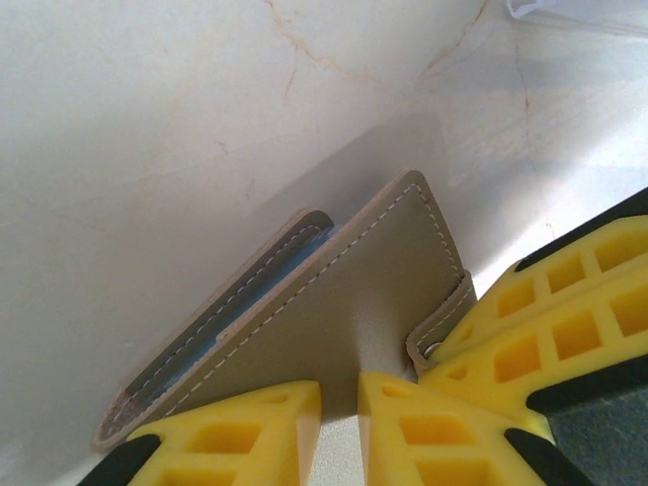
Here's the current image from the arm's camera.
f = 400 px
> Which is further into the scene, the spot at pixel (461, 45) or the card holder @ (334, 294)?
The spot at pixel (461, 45).
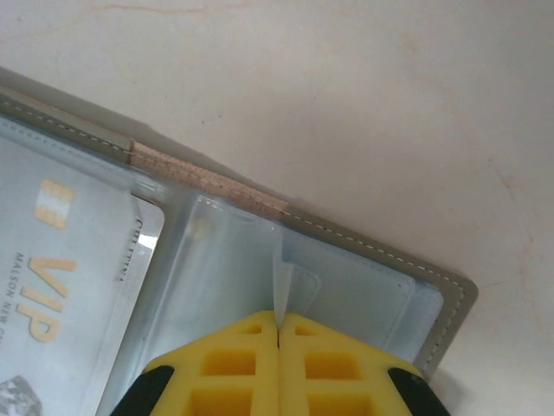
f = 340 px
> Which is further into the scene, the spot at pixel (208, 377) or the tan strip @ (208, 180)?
The tan strip @ (208, 180).
